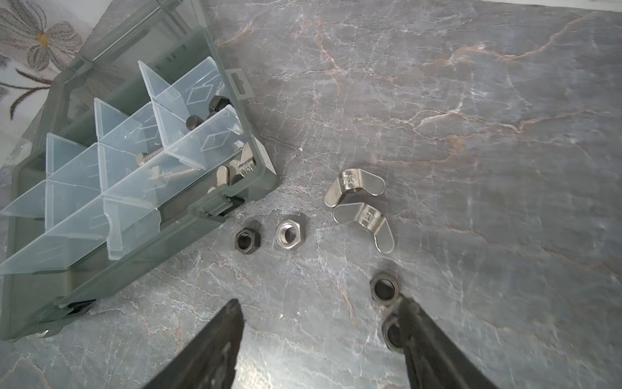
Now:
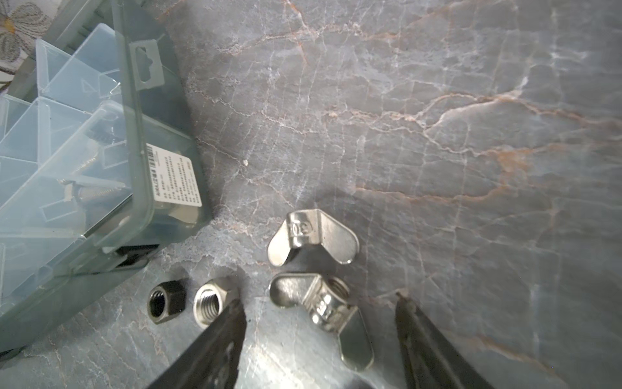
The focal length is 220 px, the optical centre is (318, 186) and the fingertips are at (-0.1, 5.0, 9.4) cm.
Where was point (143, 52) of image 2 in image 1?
[236, 76]
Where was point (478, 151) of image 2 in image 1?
[441, 138]
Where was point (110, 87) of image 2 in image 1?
[199, 97]
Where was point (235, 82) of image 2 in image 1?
[288, 98]
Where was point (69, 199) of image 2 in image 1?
[157, 177]
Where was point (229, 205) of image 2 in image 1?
[291, 176]
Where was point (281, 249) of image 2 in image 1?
[335, 195]
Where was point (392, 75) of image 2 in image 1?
[394, 99]
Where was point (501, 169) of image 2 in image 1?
[452, 146]
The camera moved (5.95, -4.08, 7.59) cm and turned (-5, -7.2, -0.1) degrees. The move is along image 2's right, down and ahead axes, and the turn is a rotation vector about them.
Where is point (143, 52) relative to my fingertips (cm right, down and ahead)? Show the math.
In image 1: (236, 76)
Lens distortion: small
Without the rotation = (236, 76) rotated by (5, 7.2, 0.1) degrees = (263, 56)
Parallax in x = 263 − 143 = 120 px
Pixels from centre = 263 − 318 = -55 px
Depth = (focal length × move right − pixels from centre × move ahead) ÷ parallax = (220 × 5.95 − (-55) × 7.59) ÷ 120 = (1309 − (-417.45)) ÷ 120 = 1726.45 ÷ 120 = 14.4 cm
Right of the camera ≈ -11.5 cm
Down from the camera ≈ -8.3 cm
Offset = (right, down, depth) − fingertips = (-11.5, -8.3, 14.4) − (-0.1, 5.0, 9.4) = (-11.4, -13.3, 5.0) cm
Between the fingers? no
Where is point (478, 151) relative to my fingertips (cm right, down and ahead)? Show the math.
In image 1: (441, 138)
Lens distortion: small, but non-square pixels can throw off triangulation
Depth ≈ 9.9 cm
Right of the camera = (x − centre x) × depth ÷ focal length = (478 − 318) × 9.9 ÷ 220 = 7.2 cm
Down from the camera = (y − centre y) × depth ÷ focal length = (151 − 186) × 9.9 ÷ 220 = -1.6 cm
Offset = (right, down, depth) − fingertips = (7.2, -1.6, 9.9) − (-0.1, 5.0, 9.4) = (7.3, -6.6, 0.5) cm
Between the fingers? no
